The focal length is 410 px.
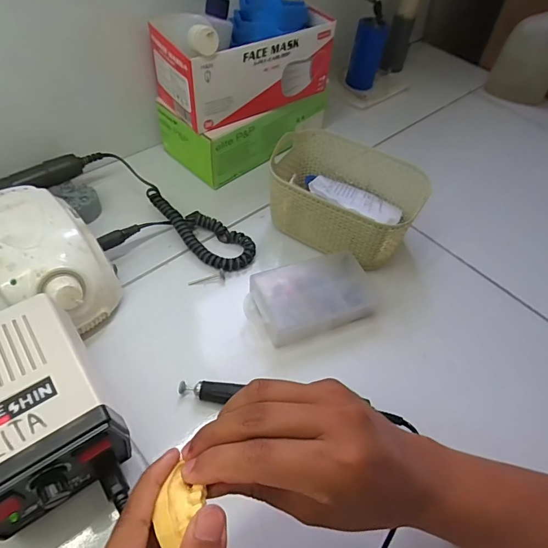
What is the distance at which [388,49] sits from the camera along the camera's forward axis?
0.739 m

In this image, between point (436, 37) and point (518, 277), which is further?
point (518, 277)

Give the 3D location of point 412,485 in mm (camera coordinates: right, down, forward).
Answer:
(79, 121, 233)

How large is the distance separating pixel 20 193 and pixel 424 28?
850mm

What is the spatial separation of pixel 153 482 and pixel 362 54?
70.3 centimetres

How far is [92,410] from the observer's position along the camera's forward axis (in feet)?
0.869

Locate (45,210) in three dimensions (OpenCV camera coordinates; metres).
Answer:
(-0.211, -0.059, 0.378)

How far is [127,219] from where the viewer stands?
49.9 centimetres

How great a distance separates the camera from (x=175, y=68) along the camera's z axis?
436 mm

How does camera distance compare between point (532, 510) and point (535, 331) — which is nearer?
point (532, 510)

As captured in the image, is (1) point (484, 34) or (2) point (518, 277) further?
(2) point (518, 277)

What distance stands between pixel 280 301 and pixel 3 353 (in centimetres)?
22.9

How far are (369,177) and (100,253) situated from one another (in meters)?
0.323

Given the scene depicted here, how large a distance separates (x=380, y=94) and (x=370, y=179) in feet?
0.951

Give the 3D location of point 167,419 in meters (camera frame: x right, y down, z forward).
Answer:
(-0.091, 0.124, 0.349)

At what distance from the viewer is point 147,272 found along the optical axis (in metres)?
0.440

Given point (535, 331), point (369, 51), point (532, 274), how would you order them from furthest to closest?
point (532, 274) > point (369, 51) > point (535, 331)

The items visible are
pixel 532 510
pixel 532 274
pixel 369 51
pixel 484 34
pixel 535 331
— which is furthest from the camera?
pixel 532 274

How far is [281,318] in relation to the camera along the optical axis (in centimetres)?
39.9

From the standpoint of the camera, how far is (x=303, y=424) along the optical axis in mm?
210

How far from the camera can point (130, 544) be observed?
193mm

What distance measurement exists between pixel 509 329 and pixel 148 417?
0.387 m

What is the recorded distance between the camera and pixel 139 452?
331 millimetres
